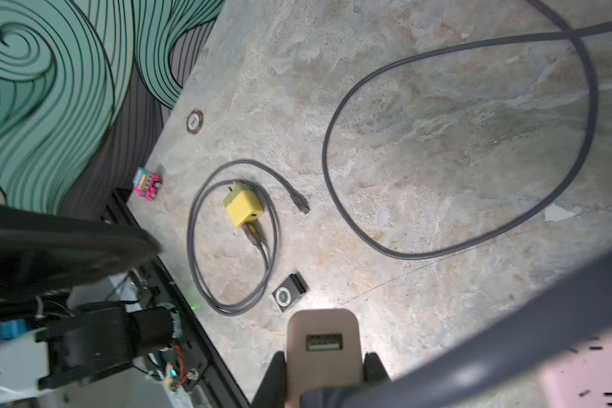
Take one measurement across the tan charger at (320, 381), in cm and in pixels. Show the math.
Actual size ≈ 2.4 cm
Edges: (286, 381), (363, 381)
Size in pixels = 363 - 286 = 77 px
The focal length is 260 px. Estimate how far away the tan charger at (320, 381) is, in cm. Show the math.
Depth = focal length · actual size / size in pixels = 260 · 2.4 / 77 = 8.1 cm
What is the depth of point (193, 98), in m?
0.471
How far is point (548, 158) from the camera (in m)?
0.236
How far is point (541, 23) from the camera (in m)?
0.247
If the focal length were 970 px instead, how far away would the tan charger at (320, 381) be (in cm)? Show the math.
Depth = focal length · actual size / size in pixels = 970 · 2.4 / 77 = 30.2 cm
